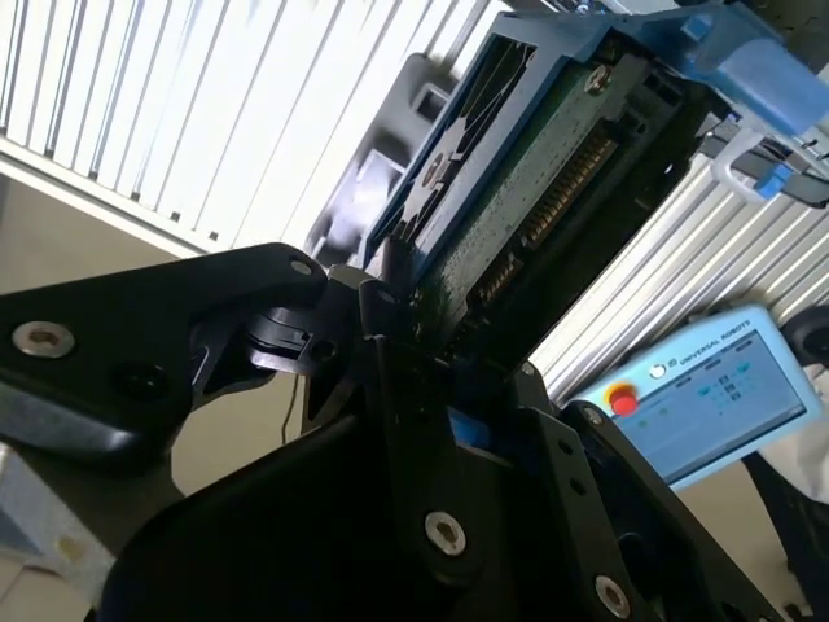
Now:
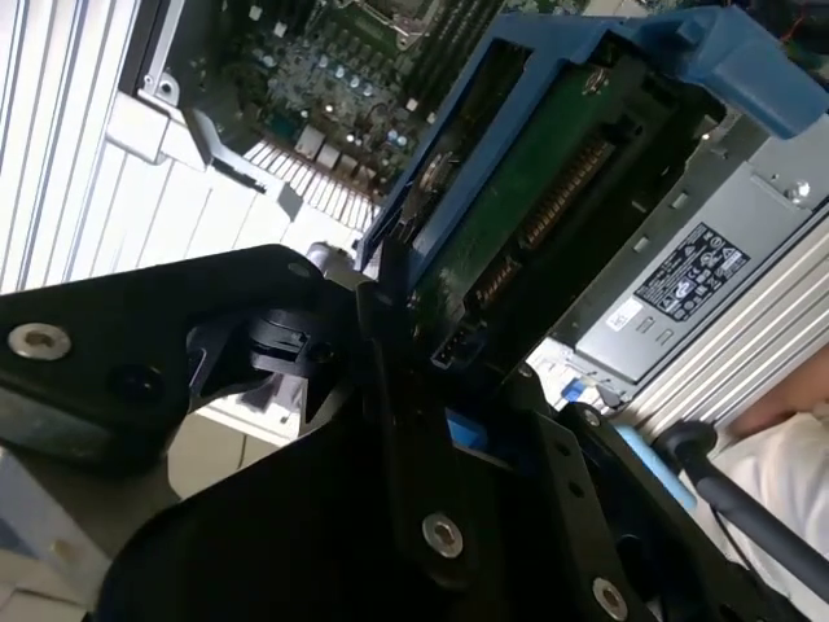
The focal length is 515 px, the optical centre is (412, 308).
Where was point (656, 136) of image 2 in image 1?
moved
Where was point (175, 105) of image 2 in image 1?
out of view
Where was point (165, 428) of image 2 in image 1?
on the gripper
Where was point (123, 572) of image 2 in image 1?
on the gripper
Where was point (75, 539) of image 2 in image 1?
on the gripper
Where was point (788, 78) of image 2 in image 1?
moved
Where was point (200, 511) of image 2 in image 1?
on the gripper
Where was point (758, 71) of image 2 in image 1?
moved
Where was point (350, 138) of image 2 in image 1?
out of view
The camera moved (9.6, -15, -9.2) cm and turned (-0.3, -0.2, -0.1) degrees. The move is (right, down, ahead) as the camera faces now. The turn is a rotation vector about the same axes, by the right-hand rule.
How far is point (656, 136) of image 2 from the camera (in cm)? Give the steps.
Match in image 1: it moved, so can't triangulate
Estimated depth ≈ 9.4 cm
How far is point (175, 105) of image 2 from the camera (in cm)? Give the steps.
Match in image 1: out of view, so can't triangulate
Estimated depth ≈ 30.4 cm
